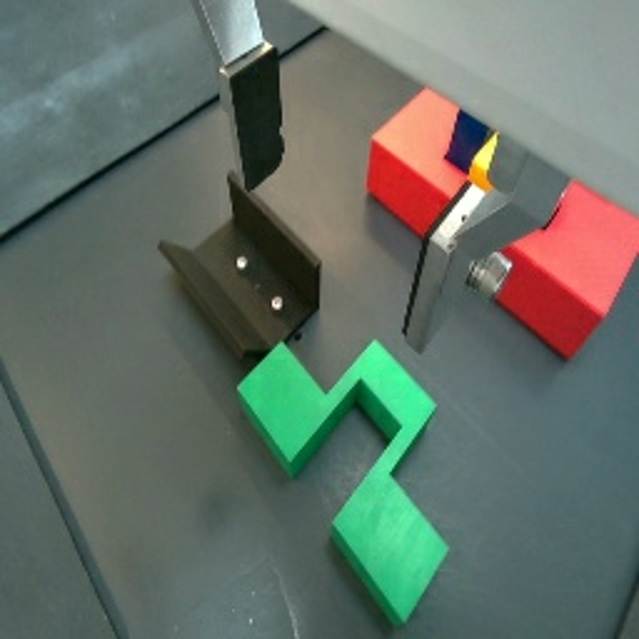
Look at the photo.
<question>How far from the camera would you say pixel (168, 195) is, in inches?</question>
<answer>16.7 in</answer>
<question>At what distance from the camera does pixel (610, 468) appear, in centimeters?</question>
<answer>29.6 cm</answer>
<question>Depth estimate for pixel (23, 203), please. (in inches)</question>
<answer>15.5 in</answer>
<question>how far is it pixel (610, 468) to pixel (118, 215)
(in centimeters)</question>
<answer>47.8 cm</answer>
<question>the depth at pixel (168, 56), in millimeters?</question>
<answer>462 mm</answer>
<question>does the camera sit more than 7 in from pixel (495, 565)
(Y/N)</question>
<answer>Y</answer>
